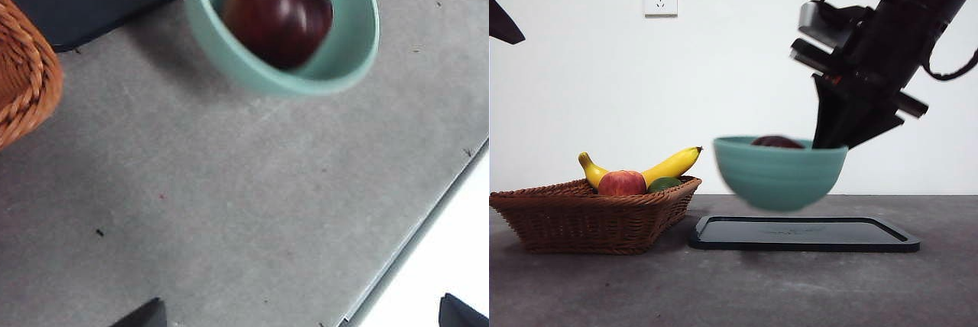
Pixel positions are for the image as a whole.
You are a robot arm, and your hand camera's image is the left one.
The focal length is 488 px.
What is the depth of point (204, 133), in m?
0.344
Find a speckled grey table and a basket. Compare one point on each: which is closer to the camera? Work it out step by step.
Speckled grey table: pixel (222, 212), depth ≈ 33.3 cm
Basket: pixel (0, 73), depth ≈ 26.1 cm
Comparison: 26.1 < 33.3
Answer: basket
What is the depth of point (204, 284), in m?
0.313
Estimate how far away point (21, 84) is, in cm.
24.9
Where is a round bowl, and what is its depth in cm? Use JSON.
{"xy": [352, 46], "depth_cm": 33.6}
